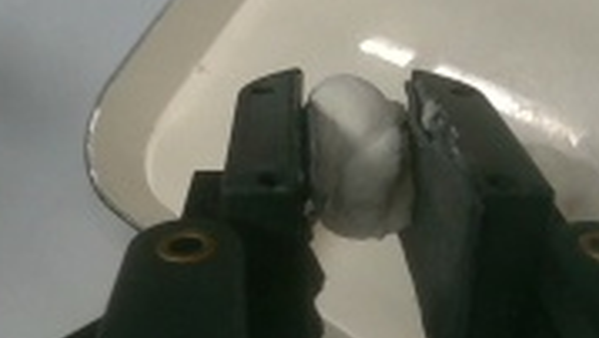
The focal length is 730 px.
<question>What distance separates the point at (75,212) from the camera? Reply in plain English.</question>
<answer>Roughly 0.210 metres from the viewpoint.</answer>
<question>Which is further into the scene, the point at (88,162) or the point at (259,245)? Reply in plain English.</question>
<answer>The point at (88,162), it's more distant.</answer>
<question>Along the viewing direction, how far away is the point at (299,192)? Reply in plain English.</question>
<answer>About 0.078 metres from the camera.</answer>
